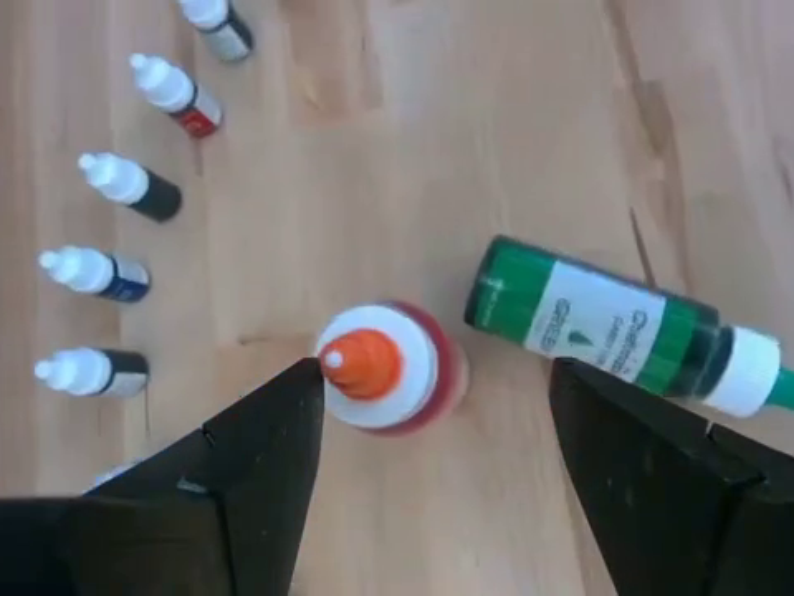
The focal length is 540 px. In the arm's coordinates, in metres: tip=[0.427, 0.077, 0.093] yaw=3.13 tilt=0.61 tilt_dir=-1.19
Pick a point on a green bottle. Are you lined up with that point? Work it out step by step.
Green bottle: at (624, 336)
Spot straight below the gripper: (494, 397)
Gap right in the image ≈ 0.043 m
Gap up in the image ≈ 0.018 m
Image right, in the arm's axes = (cos(yaw), sin(yaw)) = (cos(3.13), sin(3.13)) = (-1.000, 0.012)
Image up, in the arm's axes = (-sin(yaw), cos(yaw)) = (-0.012, -1.000)
Move = gap right × image right + gap up × image up = 0.043 × (-1.000, 0.012) + 0.018 × (-0.012, -1.000) = (-0.043, -0.017) m
New position = tip + move = (0.427, 0.077) + (-0.043, -0.017) = (0.384, 0.060) m
Length of the move = √((-0.043)² + (-0.017)²) = 0.046 m
Lined up (within 0.02 m)? 0.046 ≥ 0.02, so no
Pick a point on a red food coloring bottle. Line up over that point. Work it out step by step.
Red food coloring bottle: at (397, 384)
Spot straight below the gripper: (494, 397)
Gap right in the image ≈ -0.012 m
Gap up in the image ≈ 0.001 m
Image right, in the arm's axes = (cos(yaw), sin(yaw)) = (cos(3.13), sin(3.13)) = (-1.000, 0.012)
Image up, in the arm's axes = (-sin(yaw), cos(yaw)) = (-0.012, -1.000)
Move = gap right × image right + gap up × image up = -0.012 × (-1.000, 0.012) + 0.001 × (-0.012, -1.000) = (0.012, -0.001) m
New position = tip + move = (0.427, 0.077) + (0.012, -0.001) = (0.439, 0.076) m
Length of the move = √(0.012² + (-0.001)²) = 0.012 m
Already lined up (within 0.02 m)? 0.012 < 0.02, so yes
